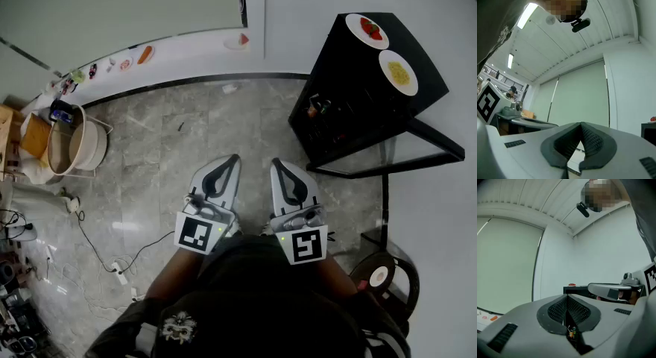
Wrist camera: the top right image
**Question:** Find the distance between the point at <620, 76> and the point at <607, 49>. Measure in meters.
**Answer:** about 0.844 m

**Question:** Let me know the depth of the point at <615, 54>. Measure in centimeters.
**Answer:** about 93.0 cm

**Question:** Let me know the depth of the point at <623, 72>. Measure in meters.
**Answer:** about 0.734 m

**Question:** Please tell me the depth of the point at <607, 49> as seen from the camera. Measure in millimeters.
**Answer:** about 1123 mm

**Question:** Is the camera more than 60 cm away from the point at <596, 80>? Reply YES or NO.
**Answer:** YES

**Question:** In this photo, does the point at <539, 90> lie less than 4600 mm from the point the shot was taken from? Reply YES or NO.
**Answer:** YES

